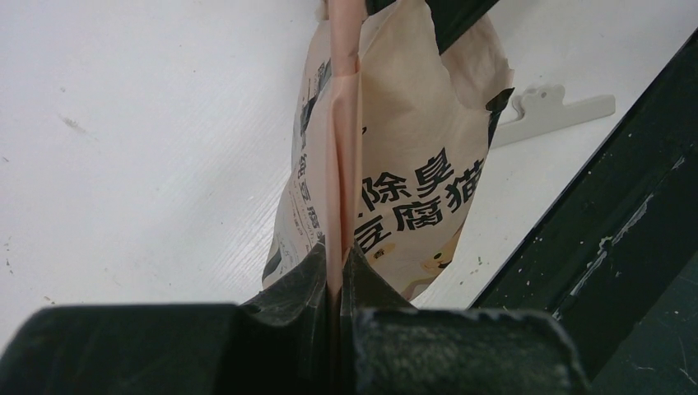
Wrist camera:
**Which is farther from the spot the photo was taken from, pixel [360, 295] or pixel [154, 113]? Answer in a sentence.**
Looking at pixel [360, 295] and pixel [154, 113], the one further back is pixel [154, 113].

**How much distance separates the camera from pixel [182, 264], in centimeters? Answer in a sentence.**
Measured from the camera, pixel [182, 264] is 35.6 centimeters away.

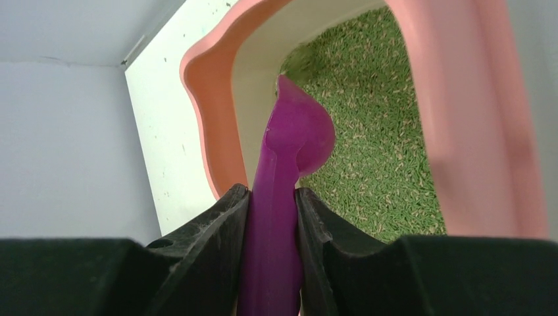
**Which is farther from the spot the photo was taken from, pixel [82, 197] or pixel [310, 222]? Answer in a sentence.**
Looking at pixel [82, 197] and pixel [310, 222], the one further back is pixel [82, 197].

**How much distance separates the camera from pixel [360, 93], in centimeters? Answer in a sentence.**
Measured from the camera, pixel [360, 93] is 31.2 centimeters away.

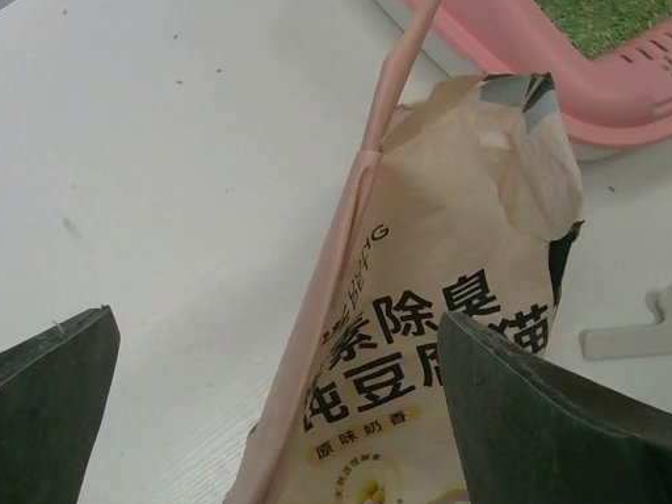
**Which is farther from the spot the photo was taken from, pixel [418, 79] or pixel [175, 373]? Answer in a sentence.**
Looking at pixel [418, 79] and pixel [175, 373], the one further back is pixel [418, 79].

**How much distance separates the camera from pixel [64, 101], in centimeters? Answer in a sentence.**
Measured from the camera, pixel [64, 101] is 51.3 centimeters away.

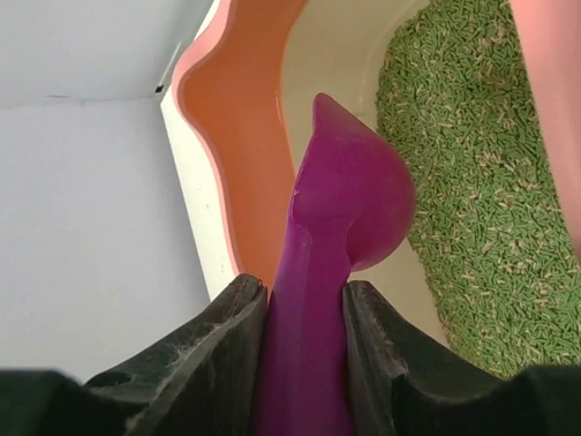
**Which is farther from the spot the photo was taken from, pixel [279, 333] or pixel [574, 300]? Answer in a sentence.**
Looking at pixel [279, 333] and pixel [574, 300], the one further back is pixel [574, 300].

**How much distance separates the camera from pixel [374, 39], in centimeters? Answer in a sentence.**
Measured from the camera, pixel [374, 39] is 34.0 centimeters away.

